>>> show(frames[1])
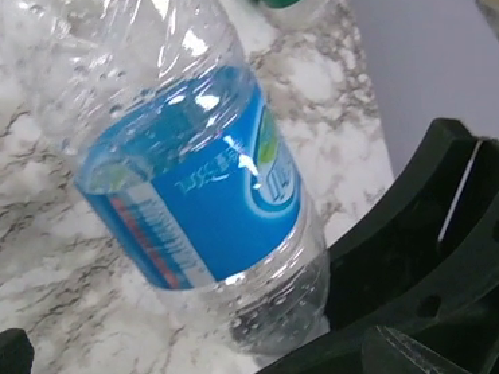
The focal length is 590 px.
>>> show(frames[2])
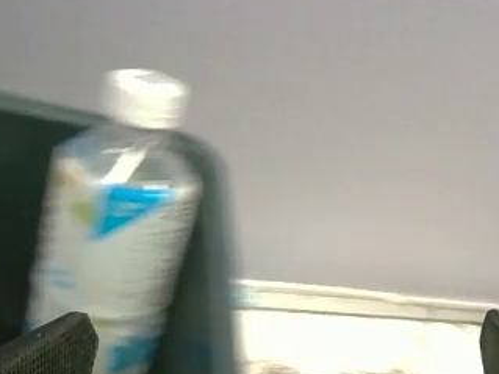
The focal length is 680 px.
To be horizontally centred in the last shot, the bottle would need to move right.
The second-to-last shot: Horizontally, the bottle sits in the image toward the left.
